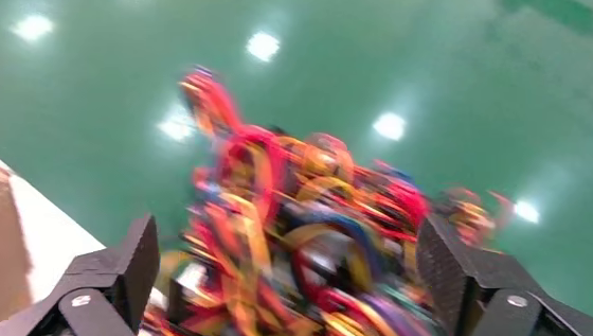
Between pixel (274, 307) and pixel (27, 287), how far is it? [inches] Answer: 13.3
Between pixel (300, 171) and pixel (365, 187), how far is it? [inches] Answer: 1.6
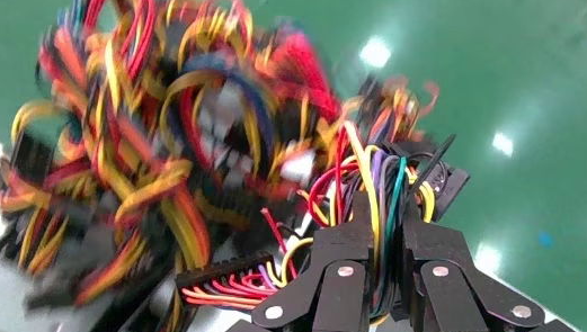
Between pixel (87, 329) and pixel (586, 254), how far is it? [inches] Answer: 69.0
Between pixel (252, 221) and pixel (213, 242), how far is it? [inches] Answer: 0.9
